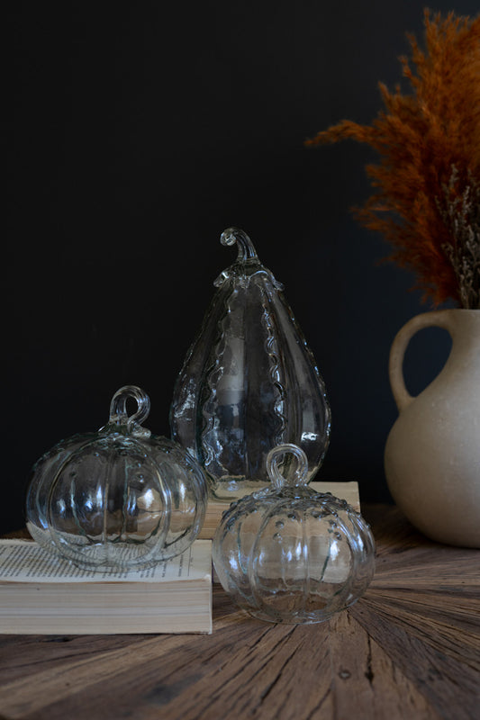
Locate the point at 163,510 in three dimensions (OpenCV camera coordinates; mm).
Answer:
(-64, 127, 643)

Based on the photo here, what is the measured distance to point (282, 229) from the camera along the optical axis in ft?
3.72

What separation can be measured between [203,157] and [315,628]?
76 cm

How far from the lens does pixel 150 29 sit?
3.80 feet

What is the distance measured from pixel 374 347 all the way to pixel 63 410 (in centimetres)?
50

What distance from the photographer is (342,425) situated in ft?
3.76

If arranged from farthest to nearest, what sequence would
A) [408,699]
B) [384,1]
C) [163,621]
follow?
[384,1] > [163,621] > [408,699]

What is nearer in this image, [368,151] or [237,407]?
[237,407]

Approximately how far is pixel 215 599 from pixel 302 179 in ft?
2.16

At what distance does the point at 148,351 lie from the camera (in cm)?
119

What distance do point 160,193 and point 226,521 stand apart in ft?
2.19

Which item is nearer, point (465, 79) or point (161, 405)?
point (465, 79)

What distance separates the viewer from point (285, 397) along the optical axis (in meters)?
0.83

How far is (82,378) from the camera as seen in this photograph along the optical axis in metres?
1.21

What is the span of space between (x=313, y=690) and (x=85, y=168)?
90 centimetres

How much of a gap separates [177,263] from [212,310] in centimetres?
32

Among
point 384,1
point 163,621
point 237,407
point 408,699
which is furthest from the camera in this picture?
point 384,1

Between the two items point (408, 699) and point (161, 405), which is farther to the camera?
point (161, 405)

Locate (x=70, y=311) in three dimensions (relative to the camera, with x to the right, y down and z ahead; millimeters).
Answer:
(-266, -76, 1205)

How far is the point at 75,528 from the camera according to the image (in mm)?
635

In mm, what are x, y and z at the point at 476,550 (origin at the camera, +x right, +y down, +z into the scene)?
(273, 220, 883)

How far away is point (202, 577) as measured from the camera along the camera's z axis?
2.00ft

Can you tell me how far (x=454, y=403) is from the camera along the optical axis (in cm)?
88
